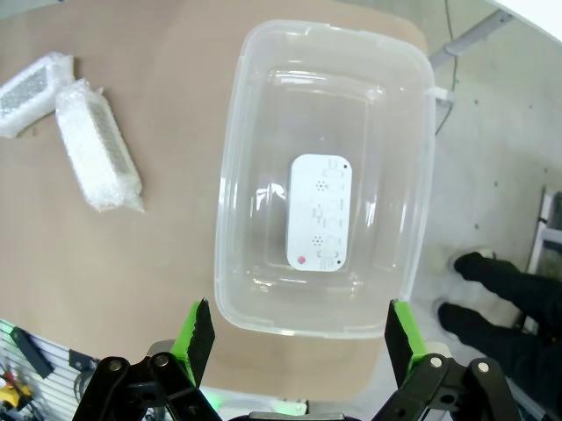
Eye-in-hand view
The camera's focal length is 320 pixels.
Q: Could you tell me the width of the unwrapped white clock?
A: 7.1 cm.
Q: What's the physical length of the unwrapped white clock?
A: 13.3 cm.
